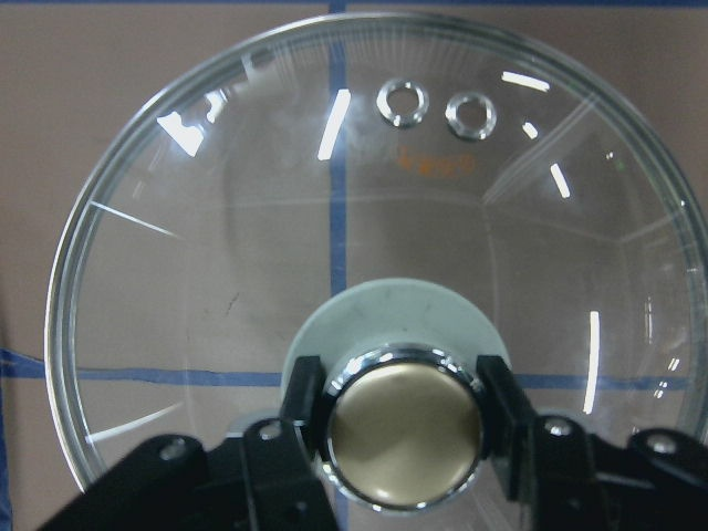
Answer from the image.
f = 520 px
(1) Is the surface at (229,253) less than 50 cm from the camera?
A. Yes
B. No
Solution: A. Yes
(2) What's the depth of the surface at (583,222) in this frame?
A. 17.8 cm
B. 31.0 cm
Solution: B. 31.0 cm
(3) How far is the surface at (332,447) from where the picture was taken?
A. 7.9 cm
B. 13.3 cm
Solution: B. 13.3 cm
